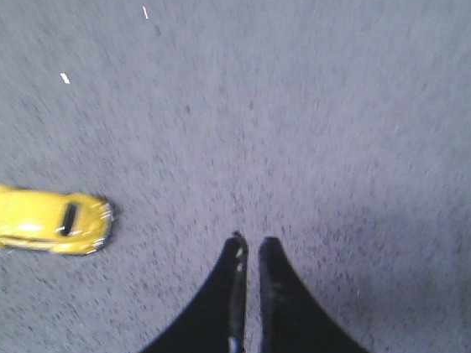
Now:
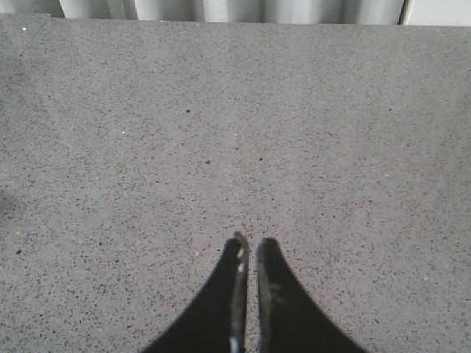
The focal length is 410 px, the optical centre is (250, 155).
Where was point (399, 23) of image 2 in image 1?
out of view
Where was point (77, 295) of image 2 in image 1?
[49, 287]
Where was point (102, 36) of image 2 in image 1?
out of view
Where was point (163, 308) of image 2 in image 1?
[147, 300]
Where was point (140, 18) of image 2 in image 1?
out of view
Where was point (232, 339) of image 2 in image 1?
on the gripper
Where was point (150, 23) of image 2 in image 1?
out of view
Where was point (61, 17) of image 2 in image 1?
out of view
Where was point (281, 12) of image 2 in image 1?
out of view
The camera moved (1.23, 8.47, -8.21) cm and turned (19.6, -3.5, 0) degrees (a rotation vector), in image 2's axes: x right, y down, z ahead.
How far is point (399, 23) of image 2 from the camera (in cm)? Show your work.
Same point in image 1: out of view, so can't triangulate
Depth by eye ≈ 64.8 cm
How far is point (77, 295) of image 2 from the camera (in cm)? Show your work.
Same point in image 1: (49, 287)
Lens distortion: small
Without the rotation = (49, 287) rotated by (-19.6, 3.5, 0) degrees = (44, 461)
Parallax in y = 461 - 295 = 166 px
Pixels from centre = 461 - 155 = 306 px
Depth = (focal length × move down - pixels from centre × move ahead) / parallax = (410 × 8.47 - 306 × (-8.21)) / 166 = (3472.7 - (-2512.26)) / 166 = 5984.96 / 166 = 36.1 cm
